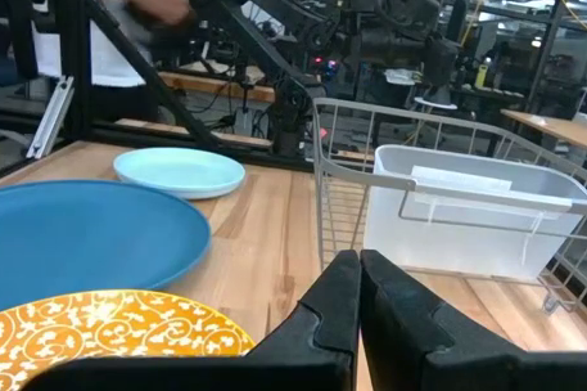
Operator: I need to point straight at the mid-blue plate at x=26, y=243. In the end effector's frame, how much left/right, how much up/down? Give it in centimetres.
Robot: It's 30.6 centimetres left and 12.5 centimetres down in the gripper's frame.
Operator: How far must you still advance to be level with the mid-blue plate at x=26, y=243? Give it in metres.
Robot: Close to 0.260 metres.
